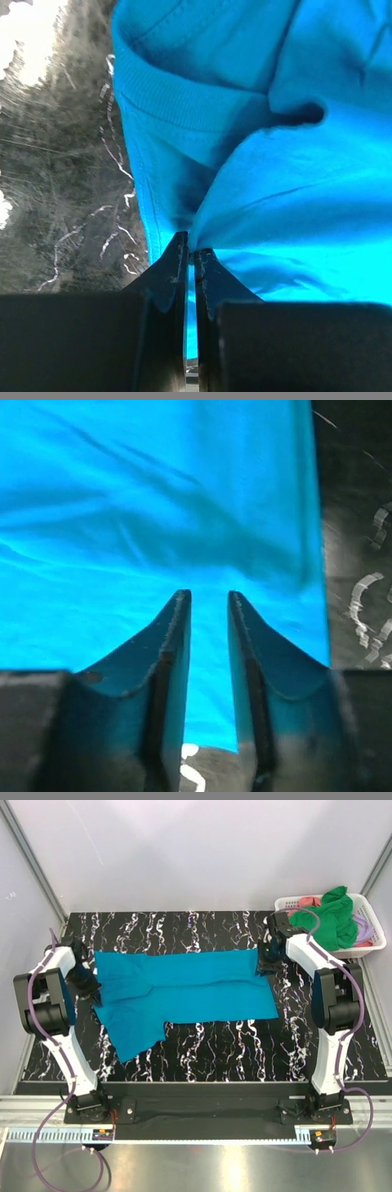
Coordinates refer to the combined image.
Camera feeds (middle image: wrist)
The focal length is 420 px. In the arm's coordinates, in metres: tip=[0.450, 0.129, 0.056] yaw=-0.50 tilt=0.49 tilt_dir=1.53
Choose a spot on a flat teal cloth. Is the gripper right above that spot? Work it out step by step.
Flat teal cloth: at (81, 447)
Going straight down, the gripper lands at: (231, 548)
Offset right in the picture ≈ -0.068 m
Offset up in the picture ≈ 0.044 m
Picture right, in the arm's axes = (cos(yaw), sin(yaw)) = (cos(-0.50), sin(-0.50)) = (0.878, -0.479)
Picture up, in the arm's axes = (-sin(yaw), cos(yaw)) = (0.479, 0.878)
Move = offset right × picture right + offset up × picture up = -0.068 × (0.878, -0.479) + 0.044 × (0.479, 0.878) = (-0.039, 0.071) m
Goal = tip + move = (0.450, 0.129) + (-0.039, 0.071) = (0.411, 0.200) m
Distance to move = √((-0.039)² + 0.071²) = 0.081 m
Lined up (within 0.02 m)? 0.081 ≥ 0.02, so no
